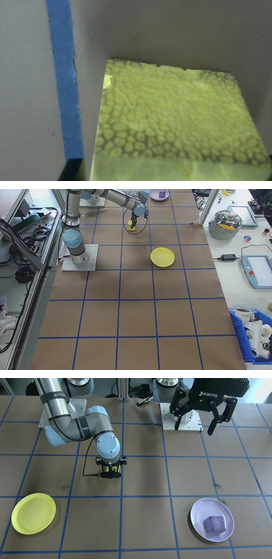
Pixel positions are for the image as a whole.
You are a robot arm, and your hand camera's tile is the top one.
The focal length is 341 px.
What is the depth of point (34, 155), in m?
0.185
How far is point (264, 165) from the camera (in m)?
0.109
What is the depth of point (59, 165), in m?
0.189
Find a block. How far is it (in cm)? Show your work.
Position in the image: (172, 146)
Edge pixels: (95, 138), (269, 158)
Span in pixels = sqrt((269 - 95)^2 + (158 - 138)^2) = 175 px
Real span ≈ 5.7 cm
Distance = focal length * real span / span in pixels = 341 * 5.7 / 175 = 11.1 cm
